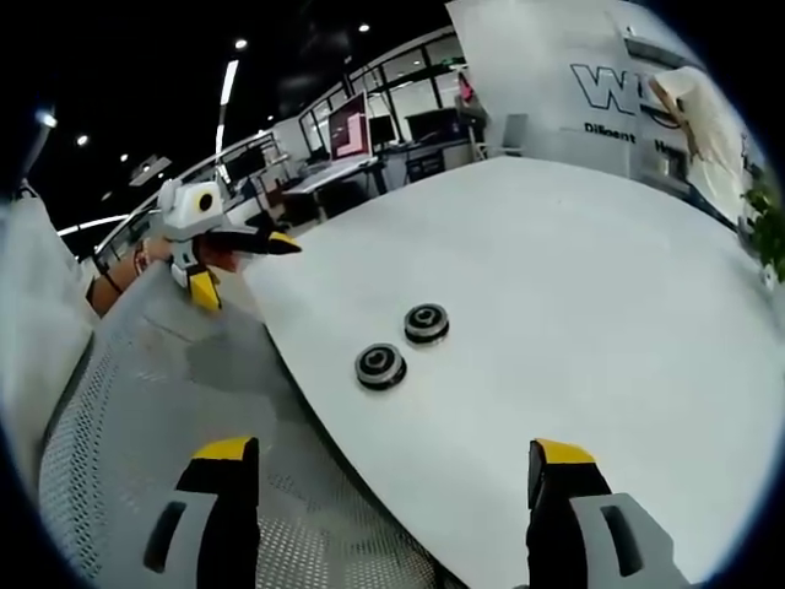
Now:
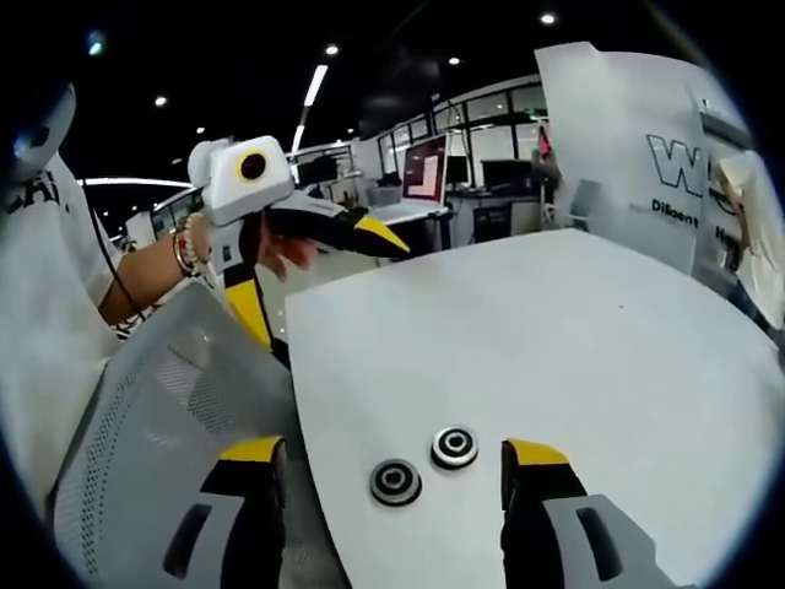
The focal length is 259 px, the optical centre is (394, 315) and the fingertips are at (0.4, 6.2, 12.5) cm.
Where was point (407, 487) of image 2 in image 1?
[391, 364]
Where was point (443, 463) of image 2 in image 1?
[417, 337]
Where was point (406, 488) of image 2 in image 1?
[390, 366]
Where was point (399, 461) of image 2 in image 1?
[378, 345]
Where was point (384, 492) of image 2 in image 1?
[370, 374]
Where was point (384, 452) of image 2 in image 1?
[361, 345]
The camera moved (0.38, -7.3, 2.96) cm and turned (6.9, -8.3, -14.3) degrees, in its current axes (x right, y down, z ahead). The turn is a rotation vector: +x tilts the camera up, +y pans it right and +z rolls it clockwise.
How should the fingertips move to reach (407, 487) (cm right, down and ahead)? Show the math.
In image 1: (391, 364)
Lens distortion: too large to triangulate
Estimated depth ≈ 17.7 cm
Right of the camera ≈ 1.1 cm
Down from the camera ≈ 14.0 cm
From the fingertips = (right, down, depth) − fingertips = (1.1, 14.0, 17.7) − (0.4, 6.2, 12.5) = (0.7, 7.8, 5.2) cm
Would closing now pinch that exact spot? no
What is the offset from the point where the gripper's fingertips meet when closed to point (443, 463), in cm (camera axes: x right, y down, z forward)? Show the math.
In image 1: (417, 337)
Lens distortion: too large to triangulate
Estimated depth ≈ 19.9 cm
Right of the camera ≈ 4.3 cm
Down from the camera ≈ 13.0 cm
From the fingertips = (right, down, depth) − fingertips = (4.3, 13.0, 19.9) − (0.4, 6.2, 12.5) = (3.9, 6.8, 7.4) cm
Would closing now pinch that exact spot? no
